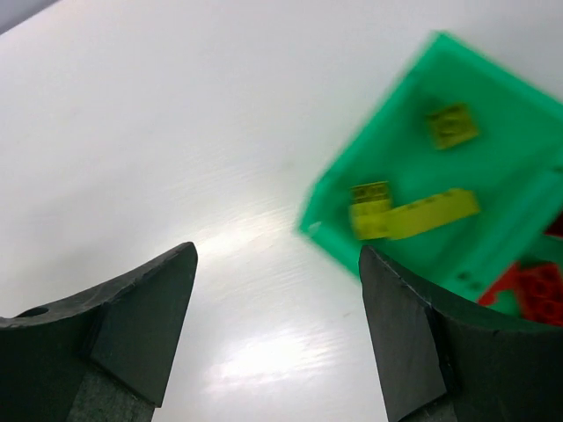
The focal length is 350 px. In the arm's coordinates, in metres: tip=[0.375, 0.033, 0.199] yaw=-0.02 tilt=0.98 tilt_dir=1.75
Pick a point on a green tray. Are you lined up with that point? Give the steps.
Green tray: at (511, 164)
Going straight down, the gripper lands at: (332, 245)
Gap right in the picture ~ 0.144 m
Gap up in the picture ~ 0.067 m
Picture right, in the arm's axes = (cos(yaw), sin(yaw)) = (cos(-0.02), sin(-0.02)) = (1.000, -0.020)
Picture up, in the arm's axes = (-sin(yaw), cos(yaw)) = (0.020, 1.000)
Move = gap right * picture right + gap up * picture up = 0.144 * (1.000, -0.020) + 0.067 * (0.020, 1.000) = (0.145, 0.064) m
New position = tip + move = (0.375, 0.033) + (0.145, 0.064) = (0.520, 0.097) m
Length of the move = sqrt(0.145**2 + 0.064**2) = 0.158 m
Lined up (within 0.02 m)? 0.158 >= 0.02, so no
